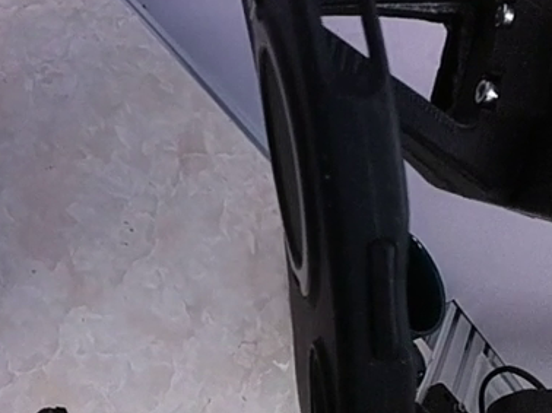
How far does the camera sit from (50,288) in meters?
0.283

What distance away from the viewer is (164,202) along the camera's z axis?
37.2 cm

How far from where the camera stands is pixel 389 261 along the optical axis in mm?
67

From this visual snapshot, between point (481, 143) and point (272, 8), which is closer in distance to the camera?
point (272, 8)

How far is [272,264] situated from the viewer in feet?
1.335

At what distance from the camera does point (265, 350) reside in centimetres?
35.9

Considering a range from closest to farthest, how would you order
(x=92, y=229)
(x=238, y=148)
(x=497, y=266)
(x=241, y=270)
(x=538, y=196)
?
(x=538, y=196) → (x=92, y=229) → (x=241, y=270) → (x=238, y=148) → (x=497, y=266)

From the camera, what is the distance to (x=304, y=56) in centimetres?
6.4

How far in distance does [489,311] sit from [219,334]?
33.1cm

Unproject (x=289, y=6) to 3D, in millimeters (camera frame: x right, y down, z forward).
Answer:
(2, -26, 63)

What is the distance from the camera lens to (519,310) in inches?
20.10

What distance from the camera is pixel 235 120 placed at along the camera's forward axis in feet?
1.552

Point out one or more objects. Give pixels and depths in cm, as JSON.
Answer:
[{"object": "phone case", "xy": [338, 191], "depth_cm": 6.6}]

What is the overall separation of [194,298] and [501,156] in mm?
266

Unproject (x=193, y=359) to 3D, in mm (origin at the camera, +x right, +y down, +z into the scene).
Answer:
(-52, 99, 321)

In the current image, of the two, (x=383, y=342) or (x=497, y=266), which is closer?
(x=383, y=342)

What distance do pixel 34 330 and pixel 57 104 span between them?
0.573ft

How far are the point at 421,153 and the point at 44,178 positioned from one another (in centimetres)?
26.9
